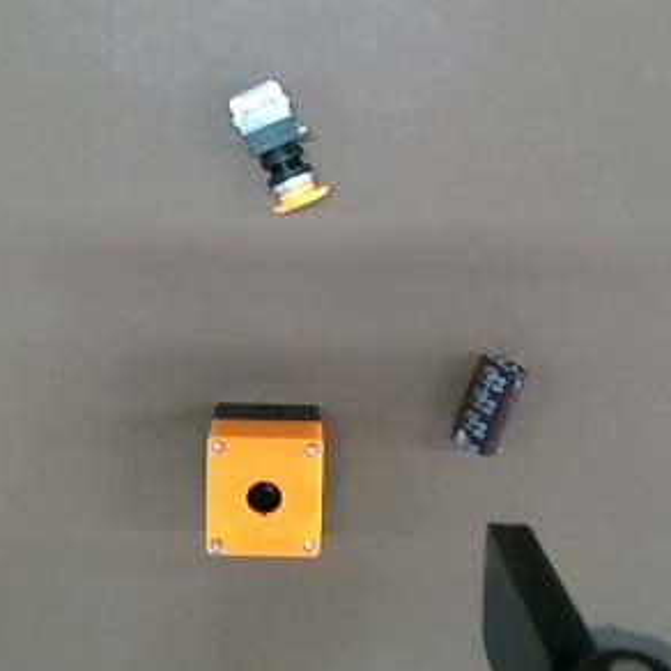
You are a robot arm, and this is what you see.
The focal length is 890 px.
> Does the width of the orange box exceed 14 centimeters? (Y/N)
N.
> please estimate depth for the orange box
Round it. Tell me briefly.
55 centimeters or so.
